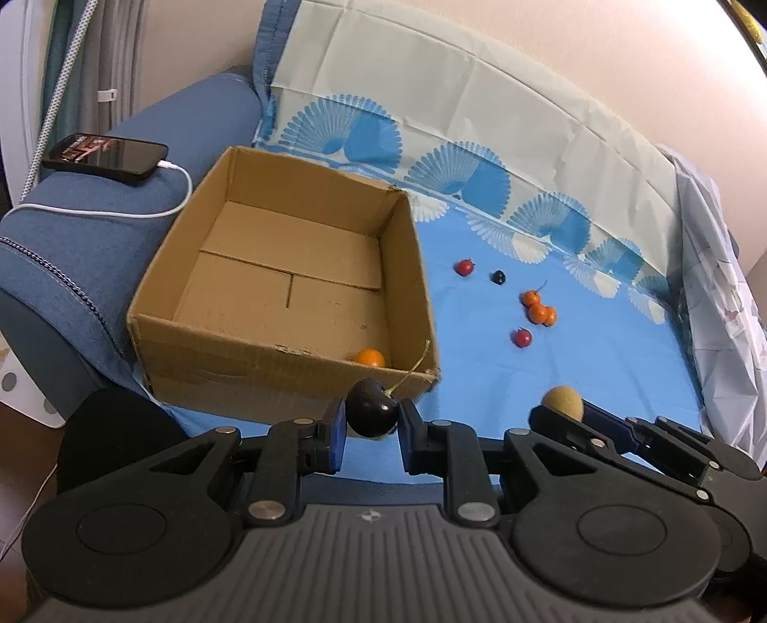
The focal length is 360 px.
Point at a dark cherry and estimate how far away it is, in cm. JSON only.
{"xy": [371, 409], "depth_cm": 13.5}
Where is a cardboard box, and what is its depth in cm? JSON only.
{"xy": [288, 264], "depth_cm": 47.9}
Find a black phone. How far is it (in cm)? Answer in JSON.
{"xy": [129, 161], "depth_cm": 29.0}
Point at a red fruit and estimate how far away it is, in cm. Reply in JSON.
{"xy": [464, 267], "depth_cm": 63.8}
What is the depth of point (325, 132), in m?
0.687
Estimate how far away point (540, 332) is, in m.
0.623
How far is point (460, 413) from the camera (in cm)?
44.6
